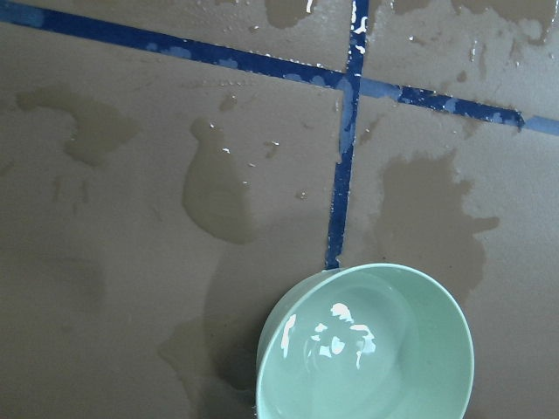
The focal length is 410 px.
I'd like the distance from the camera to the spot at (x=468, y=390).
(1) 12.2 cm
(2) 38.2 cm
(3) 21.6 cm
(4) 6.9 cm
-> 3
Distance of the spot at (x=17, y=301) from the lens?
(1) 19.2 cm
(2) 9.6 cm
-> 1
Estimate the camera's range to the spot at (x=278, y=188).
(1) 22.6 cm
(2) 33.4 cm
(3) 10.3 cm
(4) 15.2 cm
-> 1
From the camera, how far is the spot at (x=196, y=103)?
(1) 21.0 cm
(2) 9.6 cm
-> 1
